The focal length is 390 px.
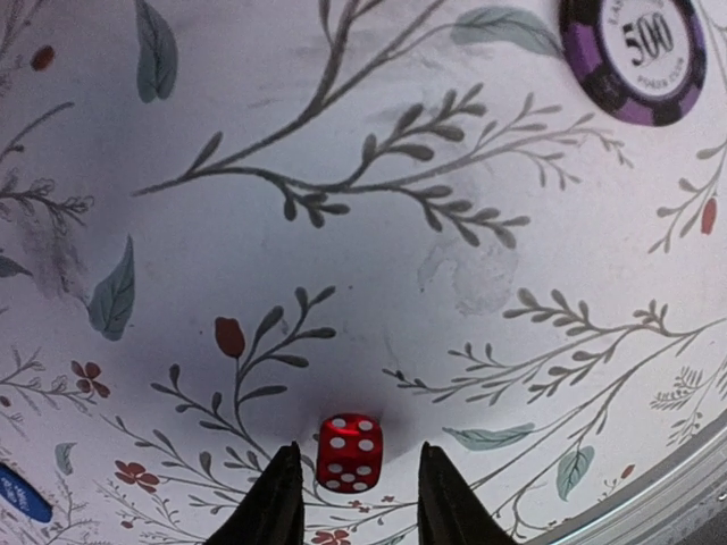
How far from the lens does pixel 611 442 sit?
0.351ft

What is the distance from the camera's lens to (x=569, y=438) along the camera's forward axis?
0.343 ft

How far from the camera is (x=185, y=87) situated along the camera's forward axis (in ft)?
0.222

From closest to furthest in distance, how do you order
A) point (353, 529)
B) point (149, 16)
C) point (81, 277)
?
point (149, 16) < point (81, 277) < point (353, 529)

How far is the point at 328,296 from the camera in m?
0.085

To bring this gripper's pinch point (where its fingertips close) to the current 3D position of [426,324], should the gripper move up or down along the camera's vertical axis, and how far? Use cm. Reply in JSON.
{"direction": "up", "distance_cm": 3.9}

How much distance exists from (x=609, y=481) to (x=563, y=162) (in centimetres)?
13.0

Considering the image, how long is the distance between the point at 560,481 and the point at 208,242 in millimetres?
139

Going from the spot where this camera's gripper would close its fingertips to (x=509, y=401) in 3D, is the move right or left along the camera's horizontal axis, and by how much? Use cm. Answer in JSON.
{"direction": "right", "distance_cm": 4.1}

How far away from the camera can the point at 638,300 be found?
86mm

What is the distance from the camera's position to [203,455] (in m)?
0.106

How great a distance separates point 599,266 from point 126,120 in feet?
0.374

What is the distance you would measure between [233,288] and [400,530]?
110 mm

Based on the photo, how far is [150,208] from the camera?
0.252 ft

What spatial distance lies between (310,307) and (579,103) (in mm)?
74

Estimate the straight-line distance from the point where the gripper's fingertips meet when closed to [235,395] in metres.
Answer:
0.038

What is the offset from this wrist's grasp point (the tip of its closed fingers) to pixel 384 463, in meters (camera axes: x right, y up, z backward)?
(0.007, -0.007, -0.012)

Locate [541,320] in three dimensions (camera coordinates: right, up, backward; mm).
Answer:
(45, -13, -88)

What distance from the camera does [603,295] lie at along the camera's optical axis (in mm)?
85

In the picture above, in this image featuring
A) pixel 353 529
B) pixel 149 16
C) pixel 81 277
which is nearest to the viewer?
pixel 149 16

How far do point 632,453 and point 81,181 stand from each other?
196 mm

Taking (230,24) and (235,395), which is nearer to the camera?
(230,24)

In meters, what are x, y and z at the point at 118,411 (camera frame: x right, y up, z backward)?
(-0.076, -0.045, -0.100)

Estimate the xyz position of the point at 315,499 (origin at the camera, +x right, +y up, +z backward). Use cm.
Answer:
(-1.5, -7.7, -11.3)

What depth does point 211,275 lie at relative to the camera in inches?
3.26

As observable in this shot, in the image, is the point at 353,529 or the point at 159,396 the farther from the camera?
the point at 353,529
